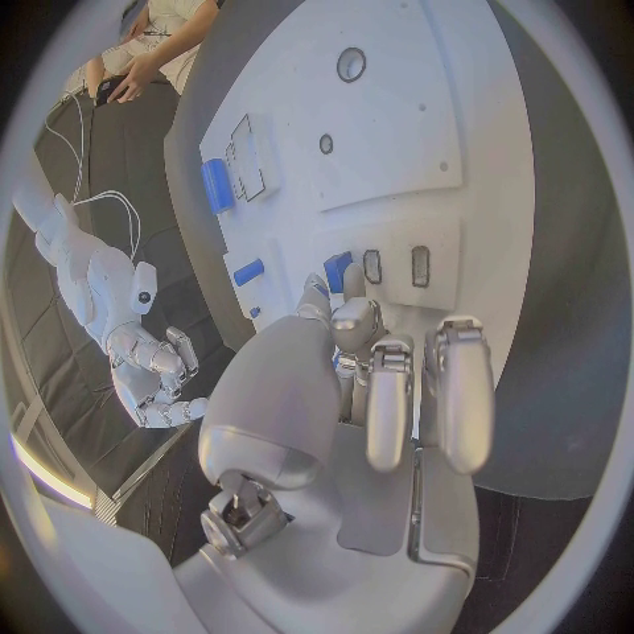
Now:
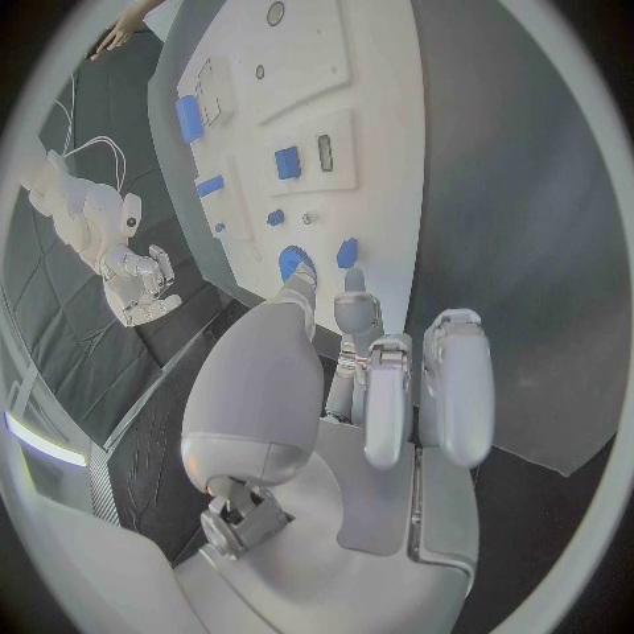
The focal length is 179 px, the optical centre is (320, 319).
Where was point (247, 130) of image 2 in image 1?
[300, 213]
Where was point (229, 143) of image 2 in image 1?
[271, 224]
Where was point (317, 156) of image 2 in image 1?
[408, 268]
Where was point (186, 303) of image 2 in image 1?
[205, 364]
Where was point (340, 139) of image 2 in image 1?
[443, 255]
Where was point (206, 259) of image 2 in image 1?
[232, 332]
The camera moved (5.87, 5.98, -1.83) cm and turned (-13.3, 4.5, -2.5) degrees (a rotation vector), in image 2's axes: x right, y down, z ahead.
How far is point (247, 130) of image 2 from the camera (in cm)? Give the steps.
Same point in image 1: (300, 213)
Lens distortion: too large to triangulate
Depth ~ 15.7 cm
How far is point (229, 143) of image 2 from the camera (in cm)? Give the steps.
Same point in image 1: (271, 224)
Lens distortion: too large to triangulate
Depth ~ 18.3 cm
